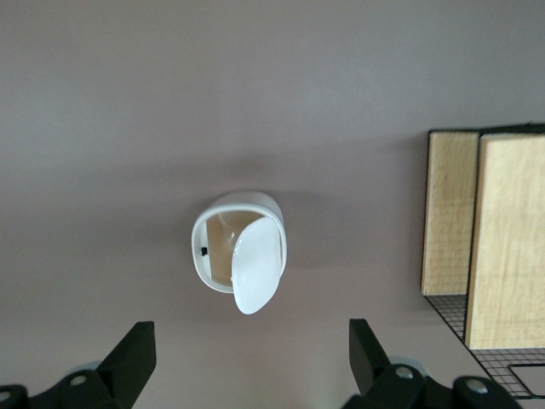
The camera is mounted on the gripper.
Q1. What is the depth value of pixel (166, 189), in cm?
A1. 58.2 centimeters

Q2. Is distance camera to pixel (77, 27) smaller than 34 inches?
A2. yep

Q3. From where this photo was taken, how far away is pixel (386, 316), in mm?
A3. 625 millimeters

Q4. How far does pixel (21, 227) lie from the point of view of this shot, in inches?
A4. 23.9 inches

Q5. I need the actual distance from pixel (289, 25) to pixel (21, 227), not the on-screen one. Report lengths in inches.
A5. 23.6 inches

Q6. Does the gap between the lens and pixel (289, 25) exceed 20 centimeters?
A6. yep

